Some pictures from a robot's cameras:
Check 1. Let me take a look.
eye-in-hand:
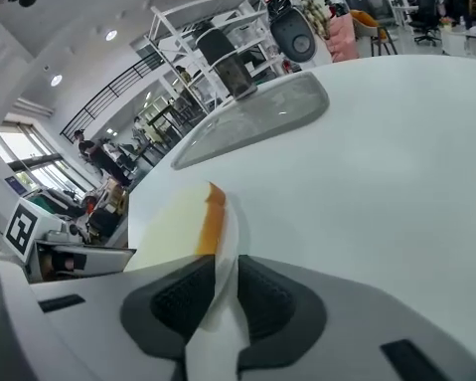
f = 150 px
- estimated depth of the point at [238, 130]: 27.7 cm
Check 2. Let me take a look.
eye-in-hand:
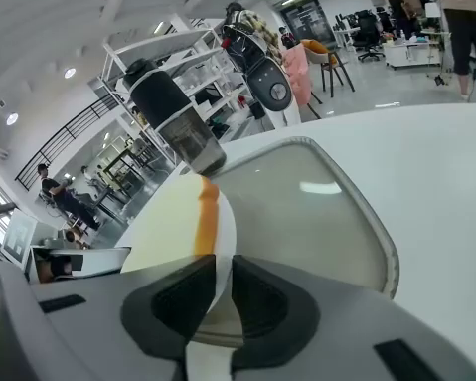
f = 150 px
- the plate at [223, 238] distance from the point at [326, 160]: 16.1 cm
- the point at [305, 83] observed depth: 144.2 cm
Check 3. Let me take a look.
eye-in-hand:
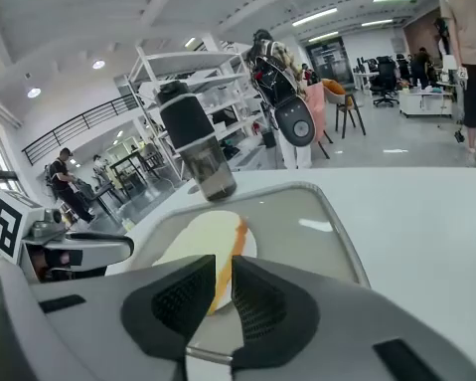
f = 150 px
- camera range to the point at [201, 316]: 8.3 cm
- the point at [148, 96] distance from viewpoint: 149.9 cm
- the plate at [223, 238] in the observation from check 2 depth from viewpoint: 11.8 cm
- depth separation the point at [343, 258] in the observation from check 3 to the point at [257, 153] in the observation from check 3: 200.5 cm
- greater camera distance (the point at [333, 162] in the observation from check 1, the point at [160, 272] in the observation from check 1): the point at [333, 162] in the observation from check 1
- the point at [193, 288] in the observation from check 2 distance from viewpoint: 8.1 cm
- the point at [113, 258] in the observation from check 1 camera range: 13.3 cm
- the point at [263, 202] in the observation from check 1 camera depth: 14.5 cm
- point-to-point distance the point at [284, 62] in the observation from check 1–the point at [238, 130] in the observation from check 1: 329.9 cm
